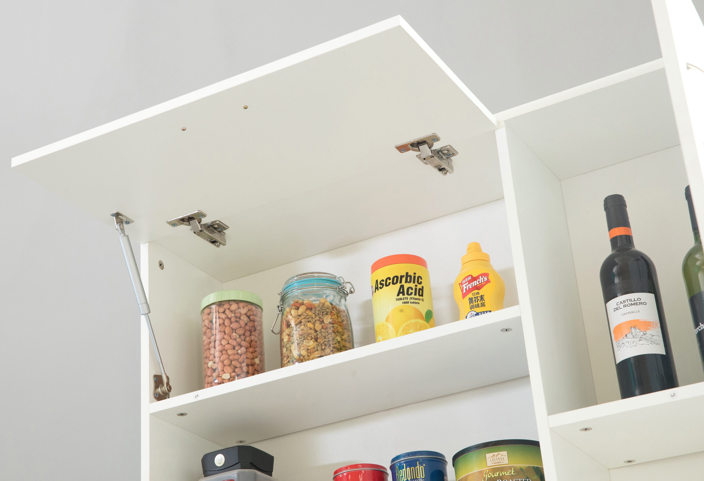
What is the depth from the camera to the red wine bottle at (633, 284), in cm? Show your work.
Edge pixels: (612, 194), (650, 392)
True span across the view ~ 27.4 cm
Apparent span = sqrt((650 - 612)**2 + (392 - 194)**2) = 202 px
Focal length ~ 760 px
Depth = focal length * true span / apparent span = 760 * 27.4 / 202 = 103.1 cm
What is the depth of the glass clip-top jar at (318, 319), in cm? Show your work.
Edge pixels: (312, 272), (312, 359)
True span across the view ~ 15.3 cm
Apparent span = 359 - 272 = 87 px
Depth = focal length * true span / apparent span = 760 * 15.3 / 87 = 133.7 cm
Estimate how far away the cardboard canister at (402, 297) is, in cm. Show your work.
Edge pixels: (402, 254), (402, 335)
True span across the view ~ 13.7 cm
Apparent span = 335 - 254 = 81 px
Depth = focal length * true span / apparent span = 760 * 13.7 / 81 = 128.5 cm
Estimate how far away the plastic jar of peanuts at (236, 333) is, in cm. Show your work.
Edge pixels: (229, 290), (233, 381)
True span across the view ~ 16.5 cm
Apparent span = sqrt((233 - 229)**2 + (381 - 290)**2) = 91 px
Depth = focal length * true span / apparent span = 760 * 16.5 / 91 = 137.8 cm
